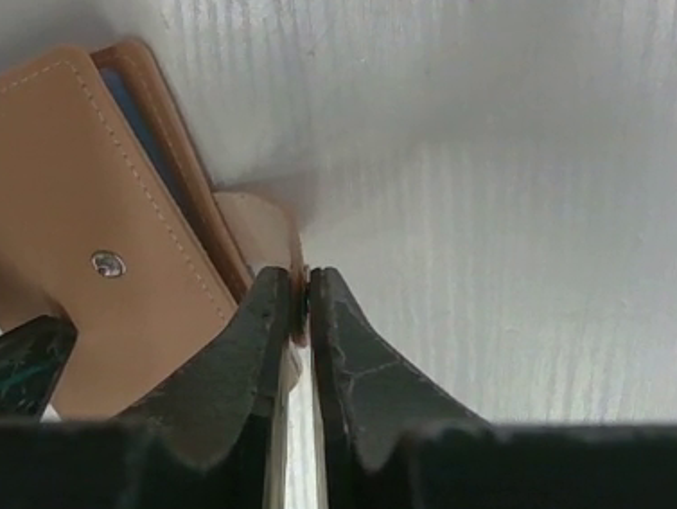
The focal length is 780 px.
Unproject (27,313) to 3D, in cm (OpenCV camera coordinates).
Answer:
(-8.2, 1.6, 20.4)

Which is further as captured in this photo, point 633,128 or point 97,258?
point 97,258

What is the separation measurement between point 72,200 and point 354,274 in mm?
70

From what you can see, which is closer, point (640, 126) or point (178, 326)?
point (640, 126)

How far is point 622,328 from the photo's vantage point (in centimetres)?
18.7

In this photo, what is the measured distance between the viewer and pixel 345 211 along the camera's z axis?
0.18 m

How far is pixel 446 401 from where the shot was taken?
8.6 centimetres

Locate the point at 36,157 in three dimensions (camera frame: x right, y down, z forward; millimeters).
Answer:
(-69, -22, 173)

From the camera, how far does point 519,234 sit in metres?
0.18

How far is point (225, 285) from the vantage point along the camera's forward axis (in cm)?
19.1

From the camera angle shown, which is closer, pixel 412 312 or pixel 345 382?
pixel 345 382

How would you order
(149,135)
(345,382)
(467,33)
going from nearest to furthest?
(345,382) < (467,33) < (149,135)

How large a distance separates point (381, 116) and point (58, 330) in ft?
0.33

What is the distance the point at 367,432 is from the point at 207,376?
0.082 ft

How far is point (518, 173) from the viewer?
0.17 metres

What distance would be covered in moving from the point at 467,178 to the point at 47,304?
112 mm

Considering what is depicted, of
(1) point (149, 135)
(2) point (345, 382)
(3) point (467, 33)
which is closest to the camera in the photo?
(2) point (345, 382)

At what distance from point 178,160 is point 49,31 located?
0.04 m

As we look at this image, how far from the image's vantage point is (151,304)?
0.632 feet

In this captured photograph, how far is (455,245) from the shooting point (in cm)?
18.4

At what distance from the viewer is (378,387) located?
0.290 feet

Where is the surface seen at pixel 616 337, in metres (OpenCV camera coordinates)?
(0.066, 0.019, 0.189)

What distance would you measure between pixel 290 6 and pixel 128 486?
0.463 feet
